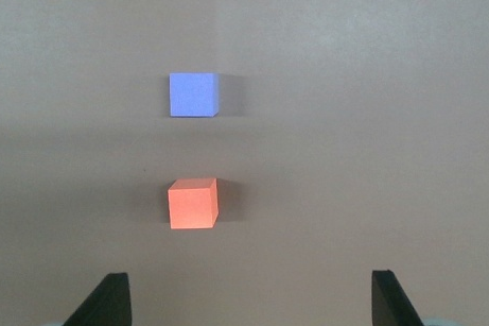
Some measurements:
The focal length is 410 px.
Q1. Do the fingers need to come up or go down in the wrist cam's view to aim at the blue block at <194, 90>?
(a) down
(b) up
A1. b

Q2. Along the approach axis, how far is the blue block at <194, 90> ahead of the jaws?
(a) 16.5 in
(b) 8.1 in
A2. a

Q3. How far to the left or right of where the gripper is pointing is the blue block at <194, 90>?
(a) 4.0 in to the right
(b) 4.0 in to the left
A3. b

